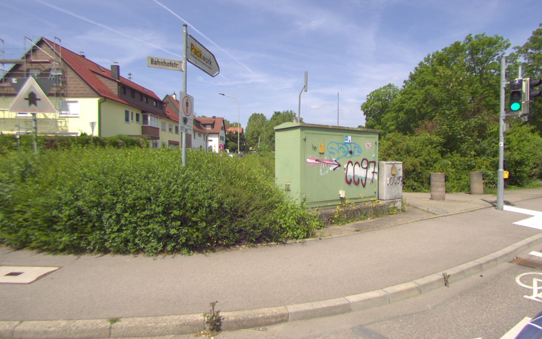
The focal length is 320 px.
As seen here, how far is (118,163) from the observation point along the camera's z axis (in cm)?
495

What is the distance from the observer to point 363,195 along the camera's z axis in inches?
314

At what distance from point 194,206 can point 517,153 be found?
16.4 m

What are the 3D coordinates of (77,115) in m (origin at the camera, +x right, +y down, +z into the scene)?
(-17.19, -4.61, 29.21)

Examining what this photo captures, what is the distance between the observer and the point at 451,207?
8949mm

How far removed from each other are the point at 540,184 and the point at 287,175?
1702cm

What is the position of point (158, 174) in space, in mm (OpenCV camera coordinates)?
(-1662, 74, 4832)

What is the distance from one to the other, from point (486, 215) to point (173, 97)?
58373 millimetres

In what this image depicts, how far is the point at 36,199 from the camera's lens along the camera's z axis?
15.2ft

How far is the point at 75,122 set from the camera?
29246 mm

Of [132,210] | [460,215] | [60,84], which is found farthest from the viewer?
[60,84]

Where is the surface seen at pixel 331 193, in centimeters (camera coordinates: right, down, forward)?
(139, 51, 735)

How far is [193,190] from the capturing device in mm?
4753

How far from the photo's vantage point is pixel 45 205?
15.0 ft

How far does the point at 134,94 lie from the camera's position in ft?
120

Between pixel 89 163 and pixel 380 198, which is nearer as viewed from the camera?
pixel 89 163

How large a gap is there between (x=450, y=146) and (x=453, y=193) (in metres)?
4.60

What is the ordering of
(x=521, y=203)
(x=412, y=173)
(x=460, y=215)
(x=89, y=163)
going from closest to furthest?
(x=89, y=163) < (x=460, y=215) < (x=521, y=203) < (x=412, y=173)

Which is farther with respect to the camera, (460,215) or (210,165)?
(460,215)

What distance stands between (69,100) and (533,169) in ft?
115

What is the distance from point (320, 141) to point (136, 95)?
1368 inches

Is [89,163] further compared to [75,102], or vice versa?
[75,102]

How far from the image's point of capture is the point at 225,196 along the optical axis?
4.93m
